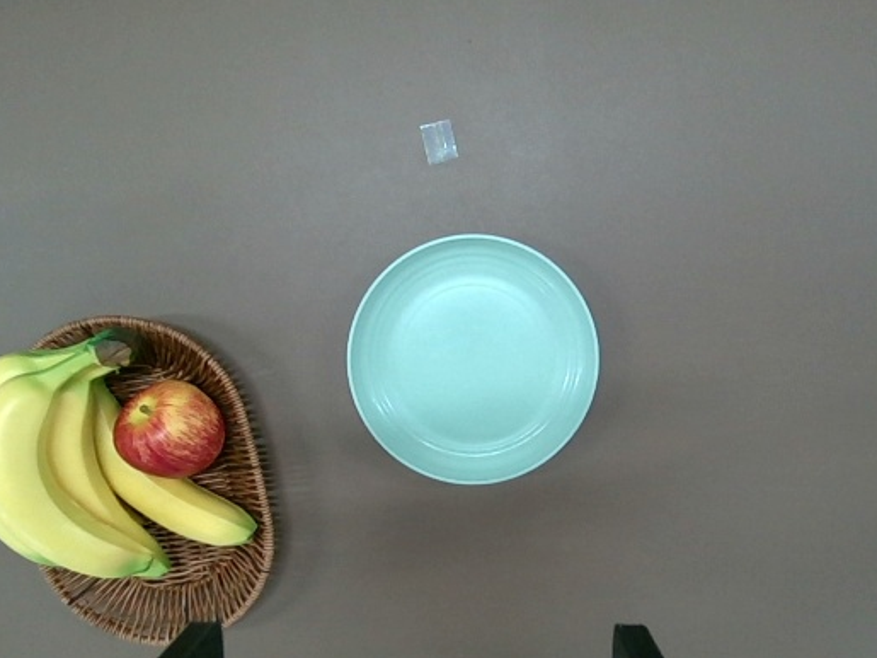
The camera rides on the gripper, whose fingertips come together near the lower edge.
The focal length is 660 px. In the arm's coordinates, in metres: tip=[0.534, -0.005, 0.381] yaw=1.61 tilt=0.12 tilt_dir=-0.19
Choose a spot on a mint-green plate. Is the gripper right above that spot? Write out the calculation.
Mint-green plate: pixel (474, 355)
Spot straight below the gripper: (461, 371)
Offset right in the image ≈ 0.010 m
Offset up in the image ≈ 0.014 m
Image right, in the arm's axes = (cos(yaw), sin(yaw)) = (cos(1.61), sin(1.61)) = (-0.039, 0.999)
Image up, in the arm's axes = (-sin(yaw), cos(yaw)) = (-0.999, -0.039)
Move = offset right × image right + offset up × image up = 0.010 × (-0.039, 0.999) + 0.014 × (-0.999, -0.039) = (-0.014, 0.009) m
Target = tip + move = (0.534, -0.005) + (-0.014, 0.009) = (0.520, 0.004) m
Distance to move = √((-0.014)² + 0.009²) = 0.017 m
Lined up (within 0.02 m)? 0.017 < 0.02, so yes
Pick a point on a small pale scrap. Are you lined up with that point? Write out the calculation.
Small pale scrap: pixel (440, 142)
Spot straight below the gripper: (461, 371)
Offset right in the image ≈ -0.015 m
Offset up in the image ≈ 0.179 m
Image right, in the arm's axes = (cos(yaw), sin(yaw)) = (cos(1.61), sin(1.61)) = (-0.039, 0.999)
Image up, in the arm's axes = (-sin(yaw), cos(yaw)) = (-0.999, -0.039)
Move = offset right × image right + offset up × image up = -0.015 × (-0.039, 0.999) + 0.179 × (-0.999, -0.039) = (-0.178, -0.022) m
Target = tip + move = (0.534, -0.005) + (-0.178, -0.022) = (0.356, -0.027) m
Distance to move = √((-0.178)² + (-0.022)²) = 0.179 m
Lined up (within 0.02 m)? 0.179 ≥ 0.02, so no
